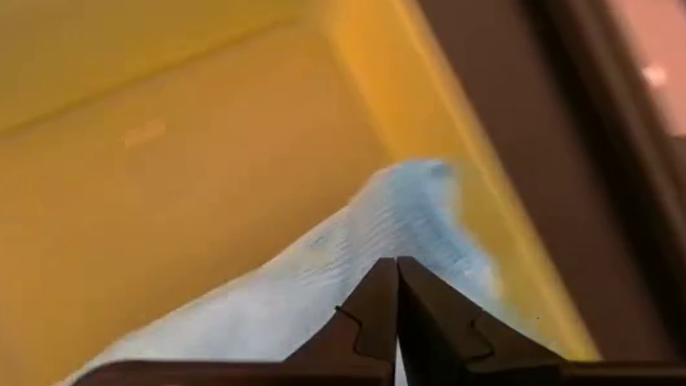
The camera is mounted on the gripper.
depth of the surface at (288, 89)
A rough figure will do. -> ~7 in.
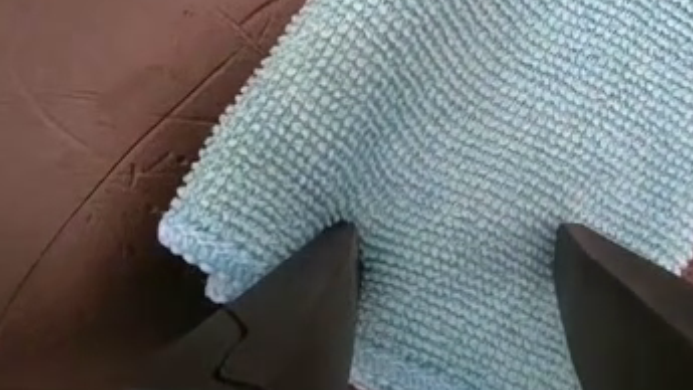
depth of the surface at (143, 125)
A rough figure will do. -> ~4 in.
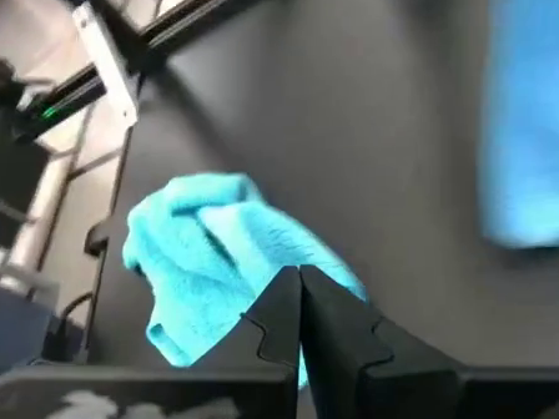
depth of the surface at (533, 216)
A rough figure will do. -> ~8 in.
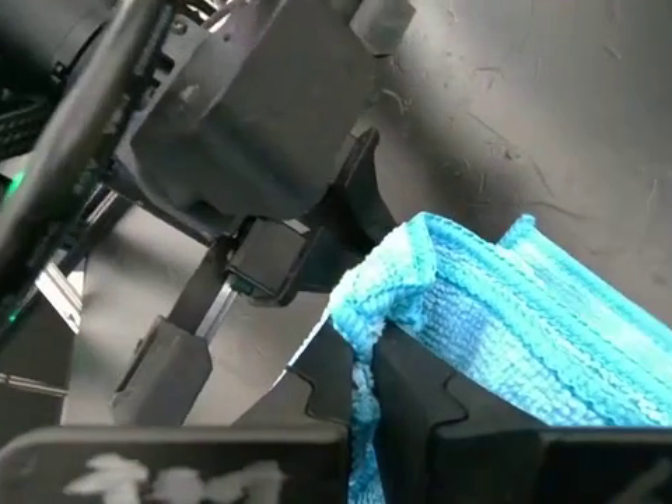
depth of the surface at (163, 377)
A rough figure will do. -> ~5 in.
